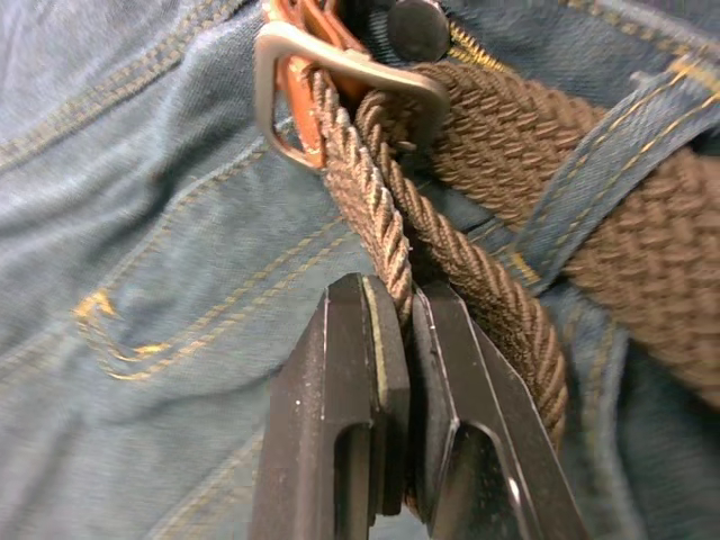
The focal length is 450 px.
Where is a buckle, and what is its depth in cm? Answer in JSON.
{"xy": [304, 38], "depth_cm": 8.2}
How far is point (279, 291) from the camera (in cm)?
12.1
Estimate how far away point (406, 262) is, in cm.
8.2
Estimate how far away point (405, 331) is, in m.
0.078
